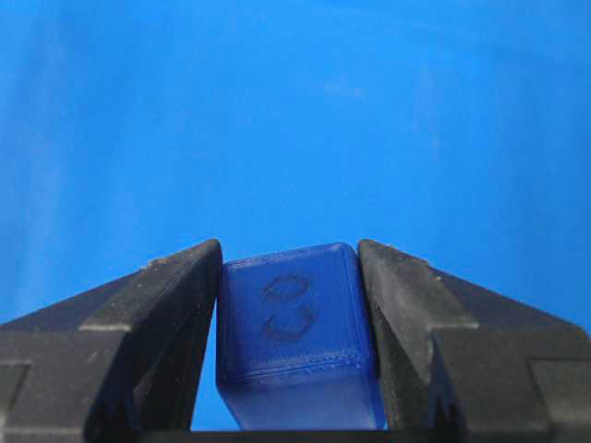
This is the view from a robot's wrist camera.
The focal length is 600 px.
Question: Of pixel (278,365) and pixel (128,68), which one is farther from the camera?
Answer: Pixel (128,68).

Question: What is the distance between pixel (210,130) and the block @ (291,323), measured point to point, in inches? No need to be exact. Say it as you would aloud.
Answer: Ten inches.

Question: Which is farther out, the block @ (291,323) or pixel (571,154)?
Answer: Pixel (571,154).

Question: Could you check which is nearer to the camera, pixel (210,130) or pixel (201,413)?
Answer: Pixel (201,413).

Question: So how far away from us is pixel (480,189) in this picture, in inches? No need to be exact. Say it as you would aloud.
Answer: Sixteen inches.

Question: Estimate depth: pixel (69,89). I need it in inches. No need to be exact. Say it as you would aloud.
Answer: Fourteen inches.

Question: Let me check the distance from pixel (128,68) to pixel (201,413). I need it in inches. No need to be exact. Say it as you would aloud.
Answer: Eight inches.

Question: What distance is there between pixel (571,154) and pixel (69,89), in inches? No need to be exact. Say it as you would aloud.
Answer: Thirteen inches.

